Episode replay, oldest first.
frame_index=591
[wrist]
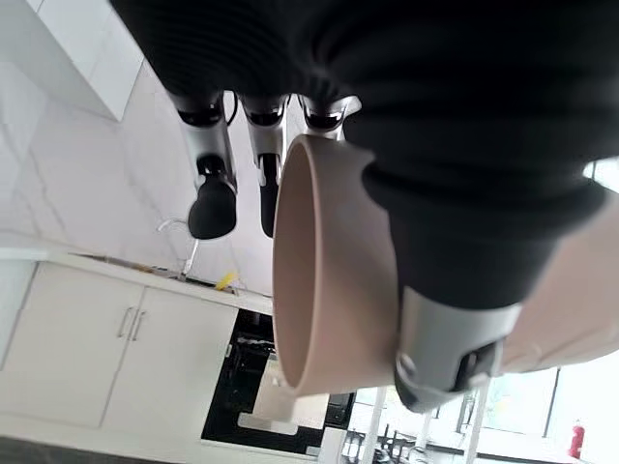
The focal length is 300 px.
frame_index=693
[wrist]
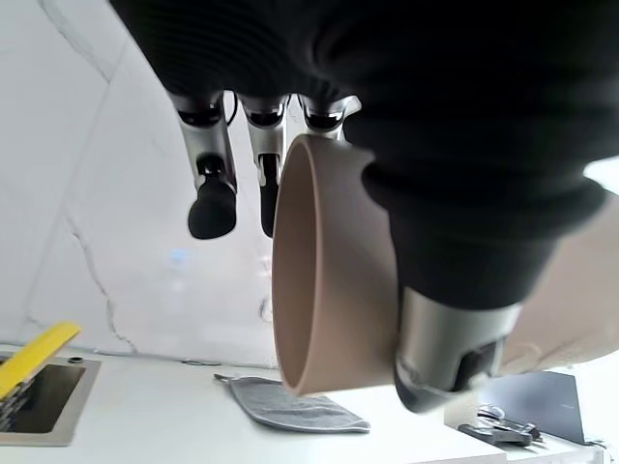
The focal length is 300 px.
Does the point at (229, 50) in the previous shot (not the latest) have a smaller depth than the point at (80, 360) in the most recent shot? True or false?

true

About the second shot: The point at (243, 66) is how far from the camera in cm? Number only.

7.5

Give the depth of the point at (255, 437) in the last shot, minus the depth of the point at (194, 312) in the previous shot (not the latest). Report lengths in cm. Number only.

-88.6

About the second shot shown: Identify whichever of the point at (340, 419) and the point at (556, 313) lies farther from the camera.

point at (340, 419)

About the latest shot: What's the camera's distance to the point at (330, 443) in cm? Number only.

44.4

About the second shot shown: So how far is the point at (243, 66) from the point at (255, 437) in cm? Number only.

46.6

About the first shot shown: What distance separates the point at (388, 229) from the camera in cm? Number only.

8.4

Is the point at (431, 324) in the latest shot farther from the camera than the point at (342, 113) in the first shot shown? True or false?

false

